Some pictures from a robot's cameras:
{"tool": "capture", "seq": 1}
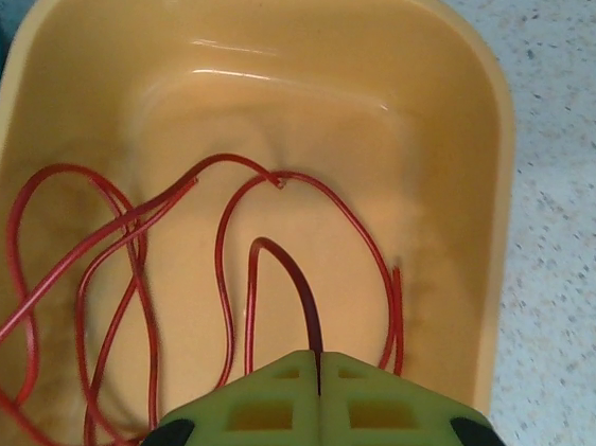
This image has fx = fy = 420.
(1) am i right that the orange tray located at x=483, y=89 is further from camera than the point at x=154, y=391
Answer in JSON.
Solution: {"estimate": false}
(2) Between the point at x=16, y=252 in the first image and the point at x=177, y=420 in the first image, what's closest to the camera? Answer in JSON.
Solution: {"estimate": "point at x=177, y=420 in the first image"}
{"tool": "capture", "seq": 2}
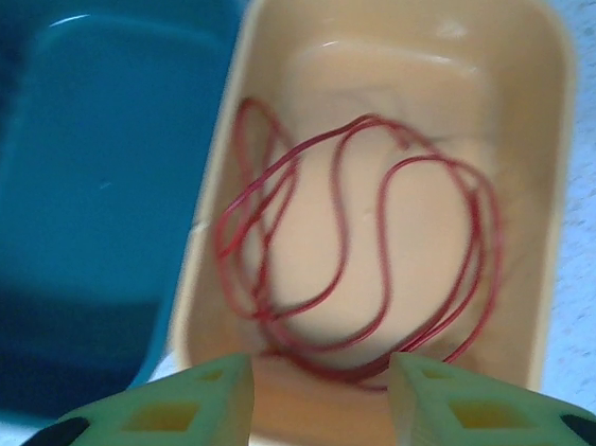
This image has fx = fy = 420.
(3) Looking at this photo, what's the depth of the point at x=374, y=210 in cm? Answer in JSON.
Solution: {"estimate_cm": 25.1}
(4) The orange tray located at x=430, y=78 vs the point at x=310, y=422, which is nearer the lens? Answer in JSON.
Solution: {"estimate": "point at x=310, y=422"}
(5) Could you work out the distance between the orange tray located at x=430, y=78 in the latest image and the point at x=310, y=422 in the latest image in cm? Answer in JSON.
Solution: {"estimate_cm": 21.1}
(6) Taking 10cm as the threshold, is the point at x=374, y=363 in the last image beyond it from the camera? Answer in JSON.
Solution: {"estimate": true}
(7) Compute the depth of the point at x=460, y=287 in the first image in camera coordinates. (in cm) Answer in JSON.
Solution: {"estimate_cm": 14.5}
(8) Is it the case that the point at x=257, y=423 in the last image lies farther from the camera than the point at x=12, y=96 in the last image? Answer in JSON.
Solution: {"estimate": false}
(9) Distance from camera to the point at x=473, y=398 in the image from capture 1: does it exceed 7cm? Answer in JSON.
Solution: {"estimate": true}
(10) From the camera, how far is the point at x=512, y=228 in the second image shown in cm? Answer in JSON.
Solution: {"estimate_cm": 21.6}
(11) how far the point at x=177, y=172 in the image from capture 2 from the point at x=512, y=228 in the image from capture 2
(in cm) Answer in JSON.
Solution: {"estimate_cm": 19.7}
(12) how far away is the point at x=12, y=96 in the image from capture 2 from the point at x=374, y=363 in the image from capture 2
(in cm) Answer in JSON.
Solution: {"estimate_cm": 27.8}
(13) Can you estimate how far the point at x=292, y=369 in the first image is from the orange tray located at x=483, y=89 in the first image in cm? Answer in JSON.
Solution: {"estimate_cm": 11.5}
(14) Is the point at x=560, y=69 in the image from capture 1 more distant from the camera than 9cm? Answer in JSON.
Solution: {"estimate": true}
